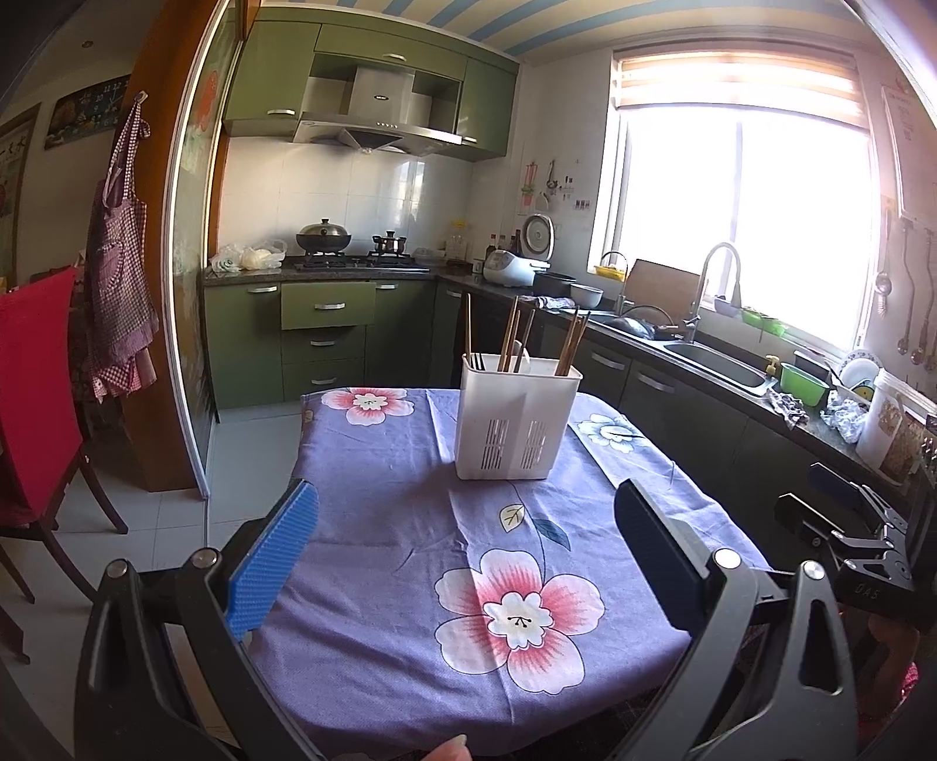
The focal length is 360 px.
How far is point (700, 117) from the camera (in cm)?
110.1
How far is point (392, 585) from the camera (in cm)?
29.8
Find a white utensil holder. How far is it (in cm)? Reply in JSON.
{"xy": [512, 415], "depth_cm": 43.4}
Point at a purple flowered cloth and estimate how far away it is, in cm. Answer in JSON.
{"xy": [440, 606], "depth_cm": 28.5}
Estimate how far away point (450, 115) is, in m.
1.811
